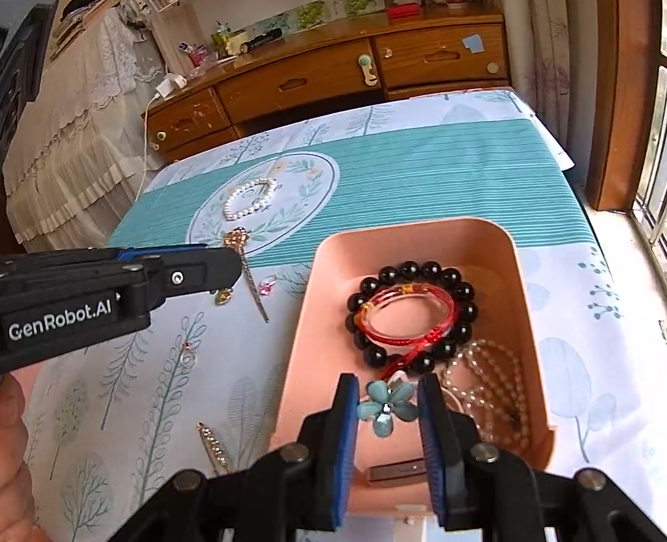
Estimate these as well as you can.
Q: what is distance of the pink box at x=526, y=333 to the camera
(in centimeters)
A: Roughly 16.3 cm.
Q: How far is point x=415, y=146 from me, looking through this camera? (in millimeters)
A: Roughly 394 mm.
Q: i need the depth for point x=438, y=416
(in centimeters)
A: Roughly 8.6 cm.
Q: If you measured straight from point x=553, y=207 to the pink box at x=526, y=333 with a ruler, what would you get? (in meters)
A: Roughly 0.159 m.
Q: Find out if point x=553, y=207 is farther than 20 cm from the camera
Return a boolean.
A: True
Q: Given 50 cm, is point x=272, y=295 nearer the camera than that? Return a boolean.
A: True
